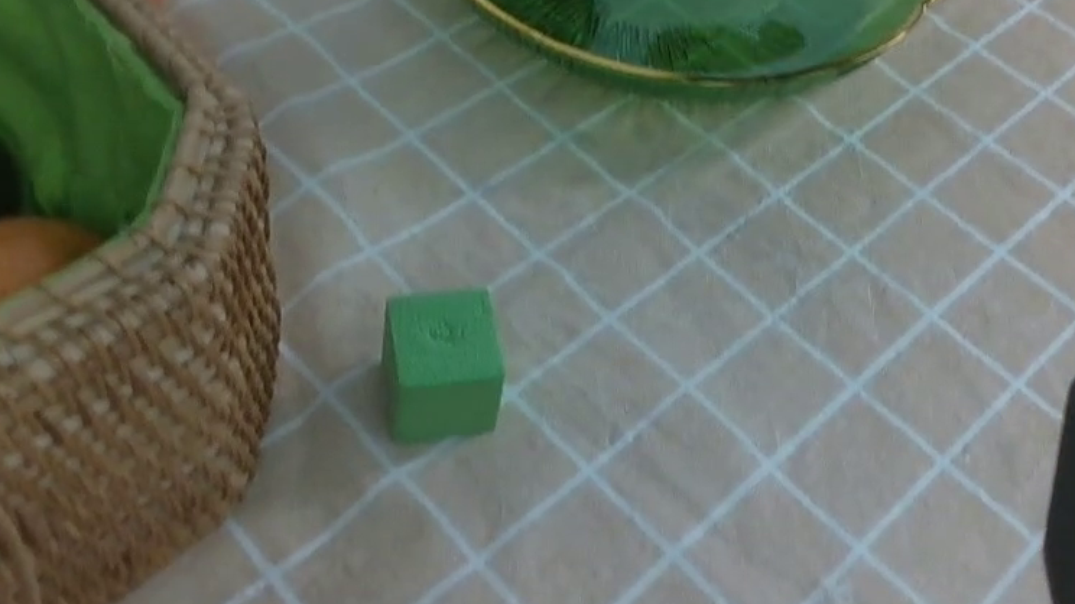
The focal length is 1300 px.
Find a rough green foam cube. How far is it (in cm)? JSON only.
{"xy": [444, 363], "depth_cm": 41.9}
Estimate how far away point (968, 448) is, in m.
0.461
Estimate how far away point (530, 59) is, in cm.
56.9
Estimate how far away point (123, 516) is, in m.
0.363
